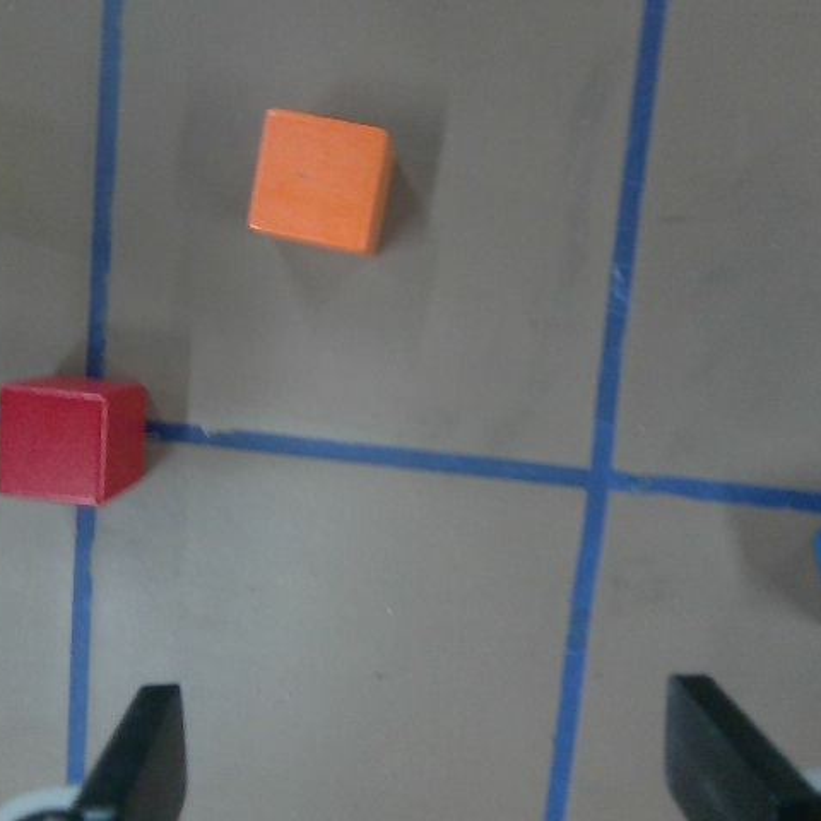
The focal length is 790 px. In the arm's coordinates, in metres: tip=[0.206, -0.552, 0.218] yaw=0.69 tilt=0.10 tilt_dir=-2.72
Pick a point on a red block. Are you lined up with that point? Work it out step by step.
Red block: at (70, 431)
Going straight down, the gripper lands at: (434, 500)
Offset right in the picture ≈ -0.155 m
Offset up in the picture ≈ 0.040 m
Picture right, in the arm's axes = (cos(yaw), sin(yaw)) = (cos(0.69), sin(0.69)) = (0.771, 0.637)
Picture up, in the arm's axes = (-sin(yaw), cos(yaw)) = (-0.637, 0.771)
Move = offset right · picture right + offset up · picture up = -0.155 · (0.771, 0.637) + 0.040 · (-0.637, 0.771) = (-0.145, -0.068) m
New position = tip + move = (0.206, -0.552) + (-0.145, -0.068) = (0.061, -0.620) m
Distance to move = √((-0.145)² + (-0.068)²) = 0.160 m
Lined up (within 0.02 m)? 0.160 ≥ 0.02, so no
